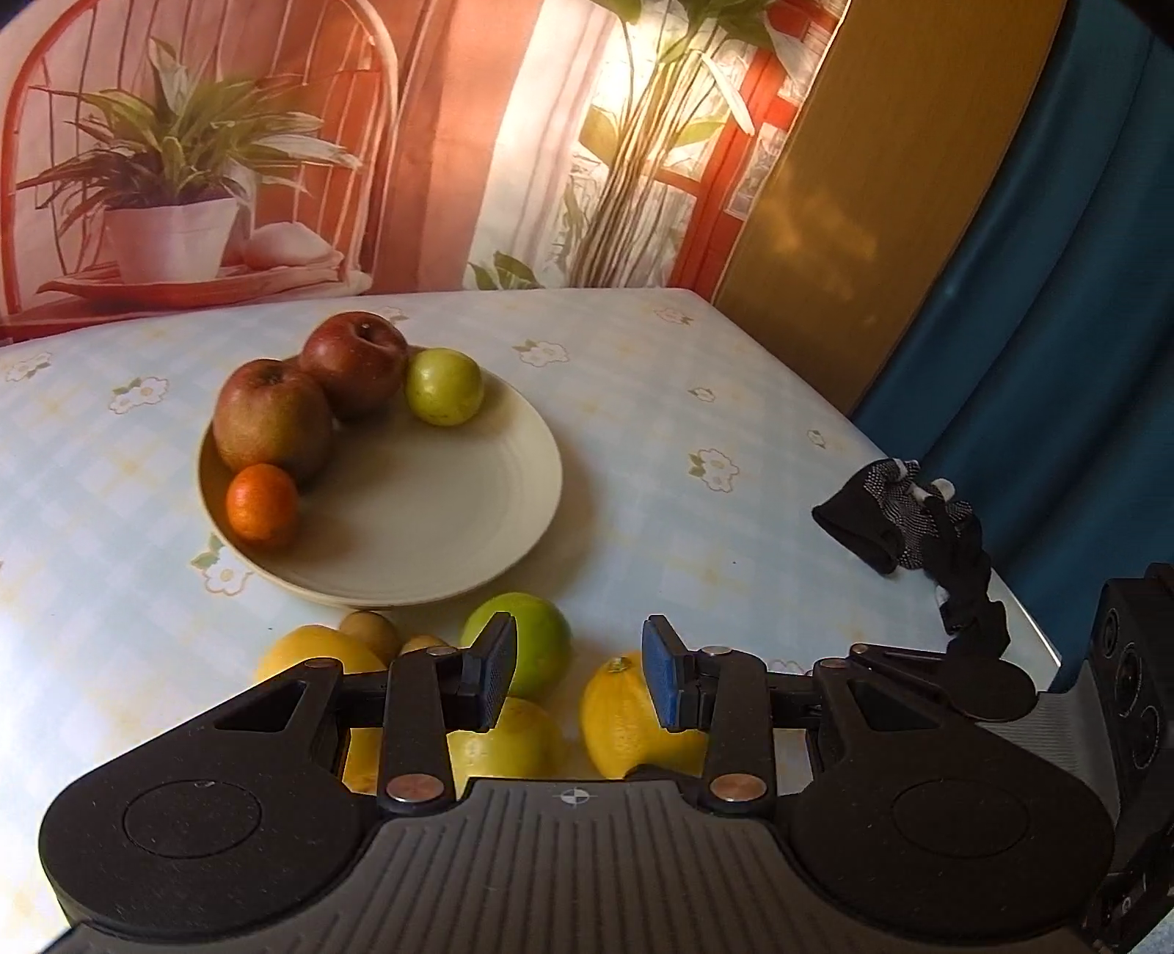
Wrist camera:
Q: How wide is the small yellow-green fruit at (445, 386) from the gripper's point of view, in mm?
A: 47
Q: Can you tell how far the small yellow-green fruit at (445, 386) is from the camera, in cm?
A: 29.8
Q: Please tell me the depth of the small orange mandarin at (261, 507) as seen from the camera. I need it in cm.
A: 20.7
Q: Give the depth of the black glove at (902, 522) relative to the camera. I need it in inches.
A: 14.4
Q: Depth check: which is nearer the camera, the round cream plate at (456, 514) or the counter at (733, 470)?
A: round cream plate
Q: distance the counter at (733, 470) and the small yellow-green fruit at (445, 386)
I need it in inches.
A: 8.2
